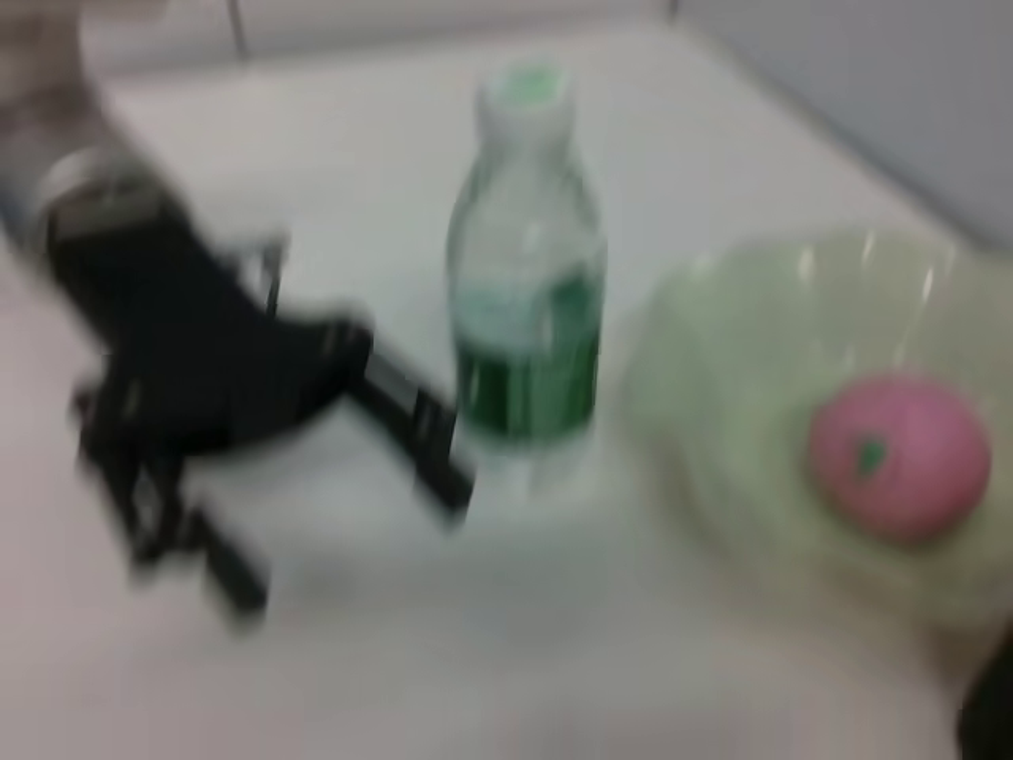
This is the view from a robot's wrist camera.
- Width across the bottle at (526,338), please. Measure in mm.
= 58
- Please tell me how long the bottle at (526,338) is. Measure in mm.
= 141
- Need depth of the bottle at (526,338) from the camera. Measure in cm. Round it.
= 34
